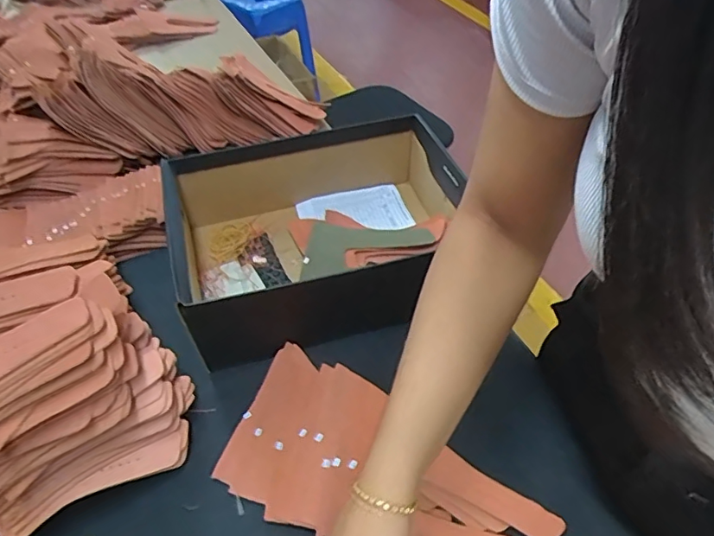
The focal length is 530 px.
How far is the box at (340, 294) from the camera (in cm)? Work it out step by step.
Edges: (167, 244), (464, 188)
True size ≈ 36.5 cm
Apparent size = √((464 − 167)² + (244 − 188)²) = 302 px
Distance from the camera = focal length × true size / apparent size = 530 × 36.5 / 302 = 64.1 cm
